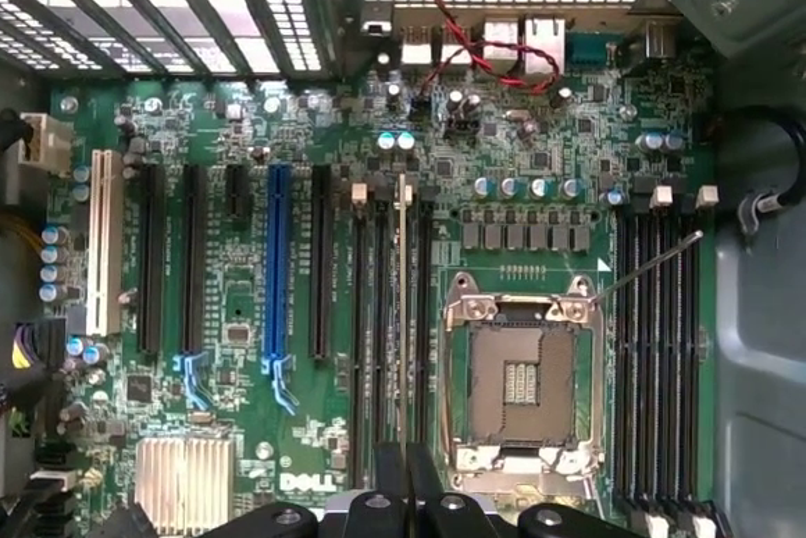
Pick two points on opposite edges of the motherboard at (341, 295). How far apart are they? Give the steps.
Real size ≈ 31.7 cm
Endpoints: (41, 292), (713, 299)
Size in pixels = √((713 - 41)² + (299 - 292)²) = 672 px
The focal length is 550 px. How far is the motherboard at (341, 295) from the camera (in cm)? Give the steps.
Distance from the camera = focal length · real size / size in pixels = 550 · 31.7 / 672 = 25.9 cm
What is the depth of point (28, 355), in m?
0.228
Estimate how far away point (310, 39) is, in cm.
21.8
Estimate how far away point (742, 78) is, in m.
0.238
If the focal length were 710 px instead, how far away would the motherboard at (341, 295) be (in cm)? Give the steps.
Distance from the camera = focal length · real size / size in pixels = 710 · 31.7 / 672 = 33.5 cm
